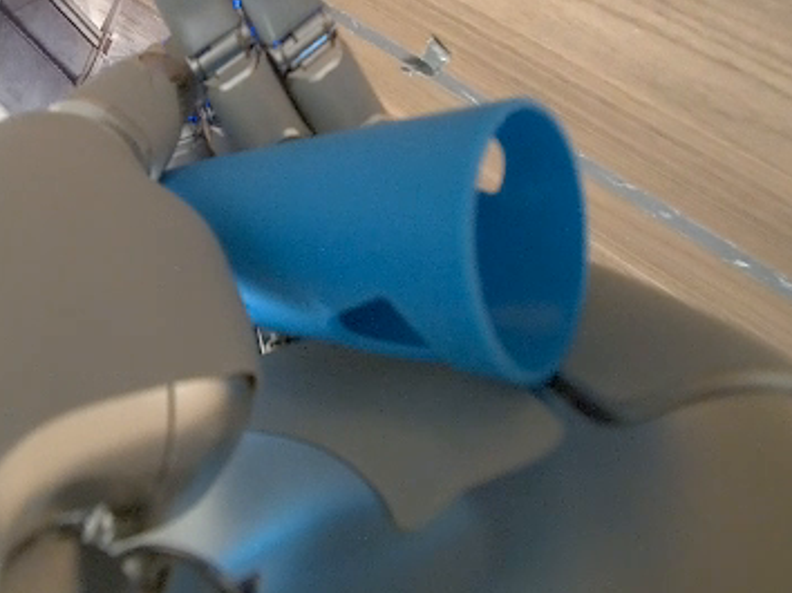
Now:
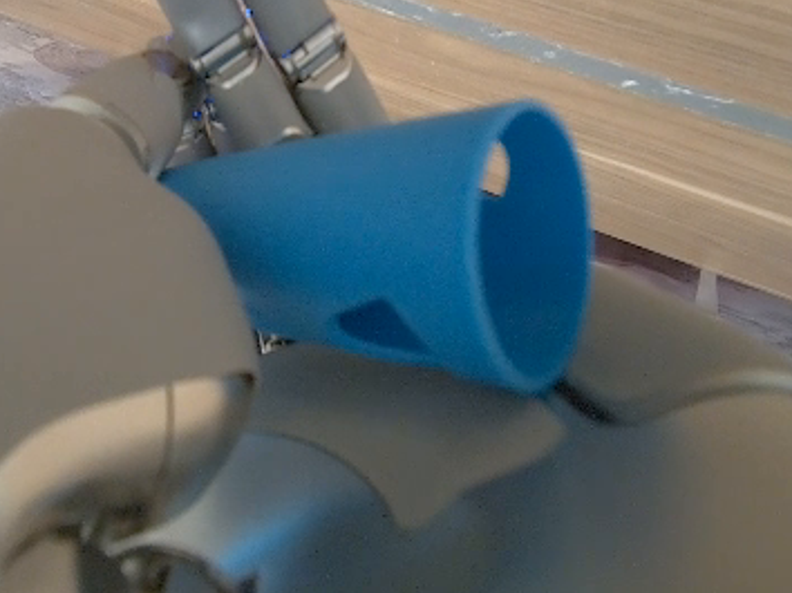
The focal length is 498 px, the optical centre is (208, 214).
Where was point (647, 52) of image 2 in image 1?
[767, 247]
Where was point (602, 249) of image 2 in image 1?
hidden
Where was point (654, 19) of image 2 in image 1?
[778, 224]
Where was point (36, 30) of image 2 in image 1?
hidden
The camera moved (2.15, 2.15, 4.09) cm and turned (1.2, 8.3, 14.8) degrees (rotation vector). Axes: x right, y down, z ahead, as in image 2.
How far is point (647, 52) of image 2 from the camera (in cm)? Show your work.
In image 1: (767, 247)
Lens distortion: small, but non-square pixels can throw off triangulation
Depth by eye ≈ 20.4 cm
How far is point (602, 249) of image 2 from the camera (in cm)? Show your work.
In image 1: hidden, so can't triangulate
Depth by eye ≈ 46.8 cm
